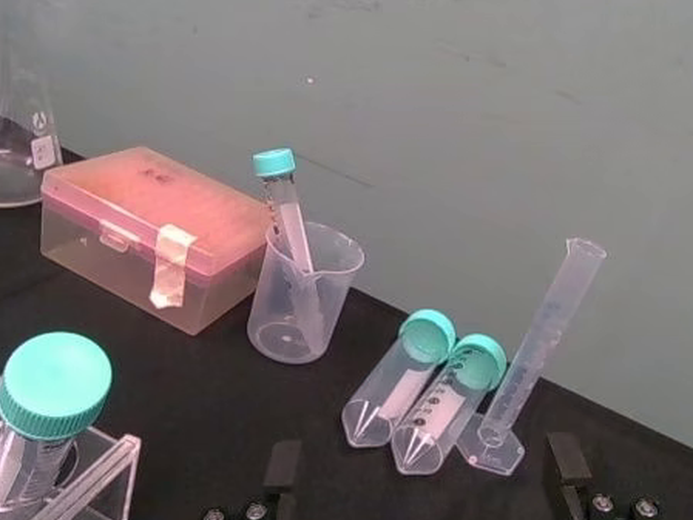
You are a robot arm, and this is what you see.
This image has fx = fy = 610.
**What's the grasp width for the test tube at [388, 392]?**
2.8 cm

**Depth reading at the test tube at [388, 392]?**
33.1 cm

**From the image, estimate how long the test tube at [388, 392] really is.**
8.4 cm

